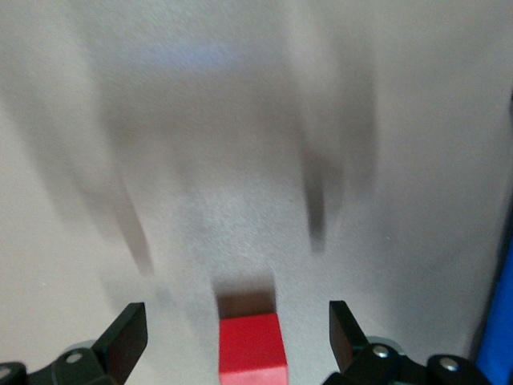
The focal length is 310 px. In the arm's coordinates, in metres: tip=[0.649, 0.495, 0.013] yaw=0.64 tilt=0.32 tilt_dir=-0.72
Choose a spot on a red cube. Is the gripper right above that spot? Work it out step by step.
Red cube: at (252, 344)
Where the gripper would land: (237, 288)
Error right in the picture ≈ 0.007 m
Error up in the picture ≈ -0.018 m
Picture right, in the arm's axes = (cos(yaw), sin(yaw)) = (cos(0.64), sin(0.64)) = (0.802, 0.597)
Picture up, in the arm's axes = (-sin(yaw), cos(yaw)) = (-0.597, 0.802)
Move = error right × picture right + error up × picture up = 0.007 × (0.802, 0.597) + (-0.018) × (-0.597, 0.802) = (0.016, -0.010) m
Target = tip + move = (0.649, 0.495) + (0.016, -0.010) = (0.665, 0.485) m
Length of the move = √(0.016² + (-0.010)²) = 0.019 m
Lined up (within 0.02 m)? 0.019 < 0.02, so yes
